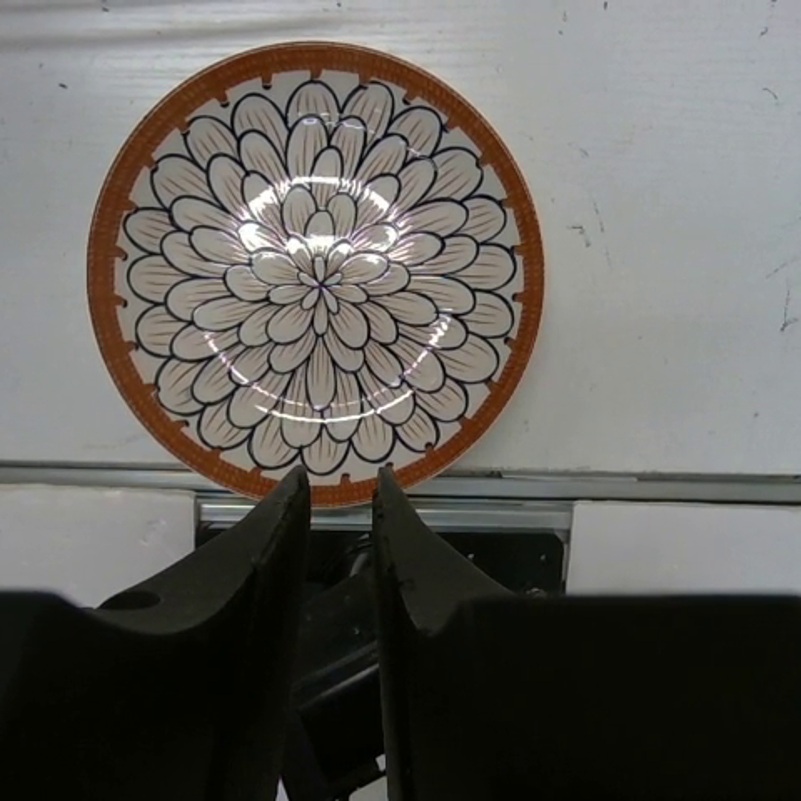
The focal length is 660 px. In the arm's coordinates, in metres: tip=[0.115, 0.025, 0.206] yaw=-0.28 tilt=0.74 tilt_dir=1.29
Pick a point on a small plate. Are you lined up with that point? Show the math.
Small plate: pixel (317, 259)
Where the gripper would land if lowered vertically: (353, 391)
Offset right in the image ~ -0.019 m
Offset up in the image ~ 0.064 m
Image right, in the arm's axes = (cos(yaw), sin(yaw)) = (cos(-0.28), sin(-0.28)) = (0.961, -0.276)
Image up, in the arm's axes = (-sin(yaw), cos(yaw)) = (0.276, 0.961)
Move = offset right * image right + offset up * image up = -0.019 * (0.961, -0.276) + 0.064 * (0.276, 0.961) = (-0.001, 0.067) m
Target = tip + move = (0.115, 0.025) + (-0.001, 0.067) = (0.114, 0.092) m
Length of the move = sqrt((-0.001)**2 + 0.067**2) = 0.067 m
Lined up (within 0.02 m)? 0.067 >= 0.02, so no
